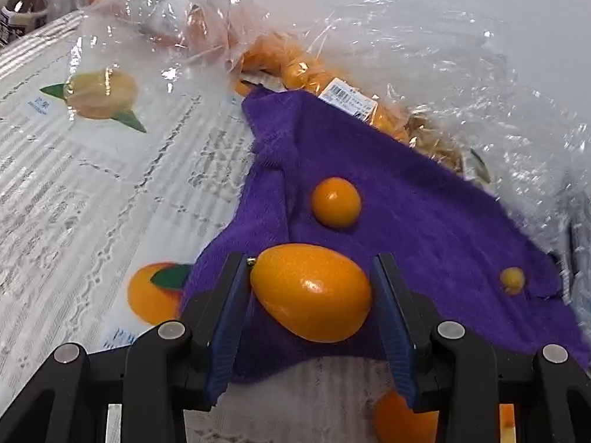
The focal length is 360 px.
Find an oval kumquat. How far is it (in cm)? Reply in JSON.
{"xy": [310, 291], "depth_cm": 10.3}
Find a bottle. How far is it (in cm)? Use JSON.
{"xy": [23, 10], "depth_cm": 25.7}
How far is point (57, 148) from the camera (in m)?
0.18
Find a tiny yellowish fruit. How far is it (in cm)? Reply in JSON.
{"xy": [512, 279], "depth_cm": 29.1}
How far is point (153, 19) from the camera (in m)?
0.27
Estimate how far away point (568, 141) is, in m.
0.33
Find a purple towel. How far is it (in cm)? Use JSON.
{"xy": [410, 209], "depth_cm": 33.1}
